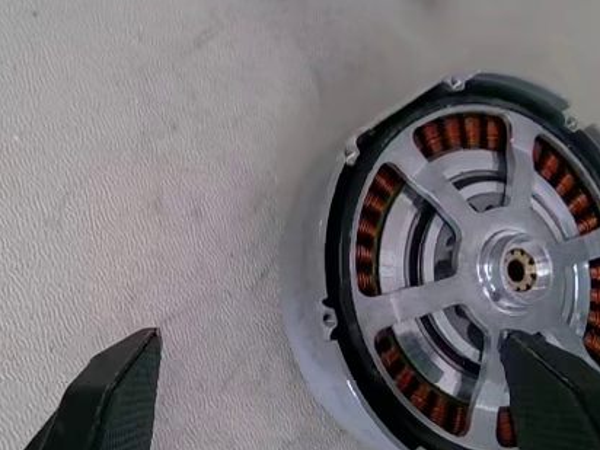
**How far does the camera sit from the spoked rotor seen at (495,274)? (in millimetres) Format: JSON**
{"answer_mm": 127}

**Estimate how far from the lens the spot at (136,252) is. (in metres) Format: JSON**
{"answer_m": 0.126}

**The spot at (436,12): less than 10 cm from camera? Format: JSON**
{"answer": false}

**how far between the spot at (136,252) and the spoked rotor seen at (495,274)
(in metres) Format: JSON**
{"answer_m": 0.079}

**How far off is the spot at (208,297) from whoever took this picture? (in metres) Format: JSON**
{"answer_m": 0.130}

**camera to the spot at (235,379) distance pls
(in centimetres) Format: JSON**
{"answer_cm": 12.8}

